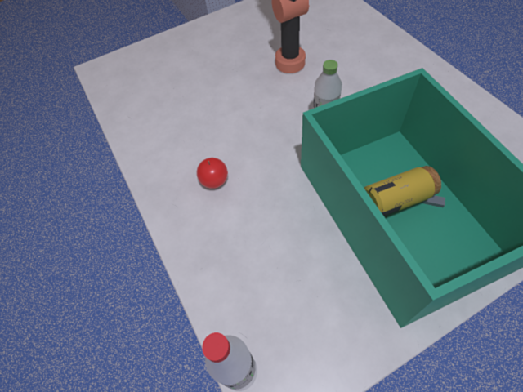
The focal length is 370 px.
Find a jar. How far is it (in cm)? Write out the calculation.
Location: (404, 189)
Edge pixels: (398, 174), (410, 205)
Apparent size = √((410 - 398)² + (205 - 174)²) = 33 px
Physical size ≈ 6.3 cm
Depth = focal length · physical size / apparent size = 370 · 6.3 / 33 = 70.6 cm
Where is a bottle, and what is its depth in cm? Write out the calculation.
Location: (229, 361)
Edge pixels: (208, 373), (248, 350)
Apparent size = √((248 - 208)² + (373 - 350)²) = 46 px
Physical size ≈ 5.8 cm
Depth = focal length · physical size / apparent size = 370 · 5.8 / 46 = 46.7 cm
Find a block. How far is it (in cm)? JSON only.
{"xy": [435, 201], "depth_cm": 74.1}
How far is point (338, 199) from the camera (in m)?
0.68
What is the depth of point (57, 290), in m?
1.39
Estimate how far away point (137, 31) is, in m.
2.21
